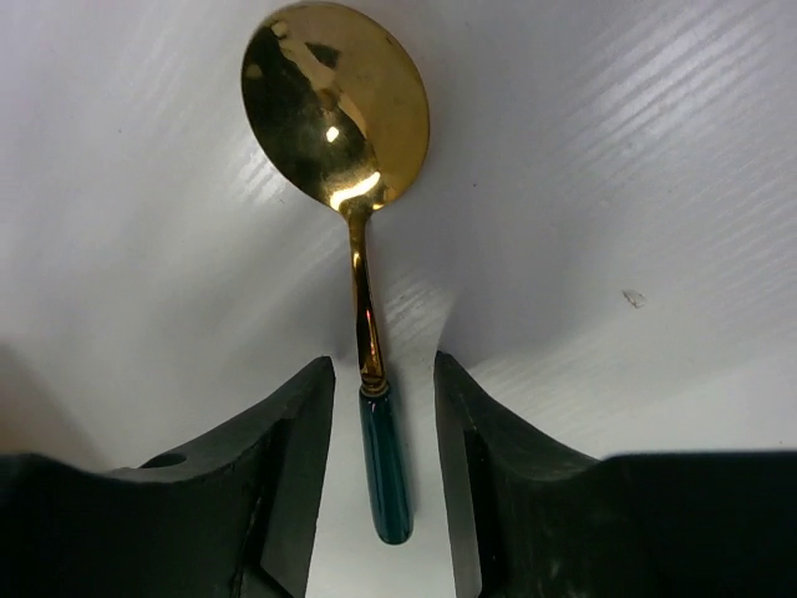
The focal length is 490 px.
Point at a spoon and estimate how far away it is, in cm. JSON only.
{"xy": [336, 105], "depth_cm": 10.6}
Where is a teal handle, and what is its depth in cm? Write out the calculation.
Location: (391, 513)
Edge pixels: (367, 469), (402, 464)
Span in pixels = sqrt((402 - 367)^2 + (469 - 464)^2) = 35 px
Real span ≈ 1.3 cm
Depth = focal length * real span / span in pixels = 490 * 1.3 / 35 = 18.2 cm
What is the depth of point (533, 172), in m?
0.11
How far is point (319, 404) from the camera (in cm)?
12.1
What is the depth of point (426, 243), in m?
0.13
